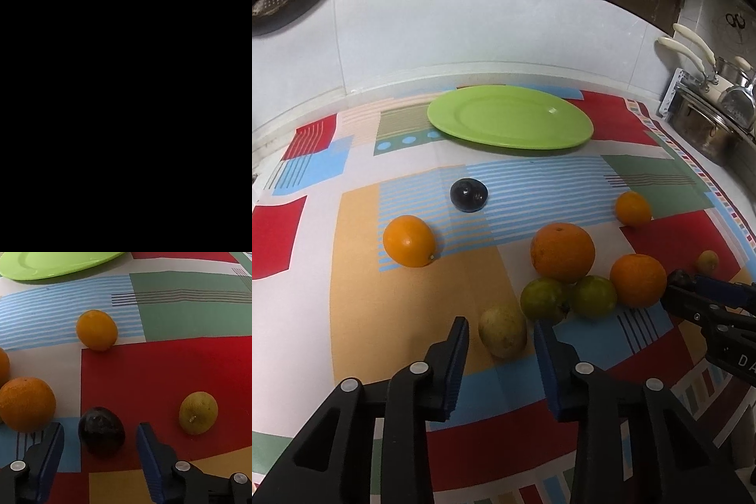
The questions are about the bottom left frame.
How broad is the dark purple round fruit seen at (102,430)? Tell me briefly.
Approximately 2.6 cm.
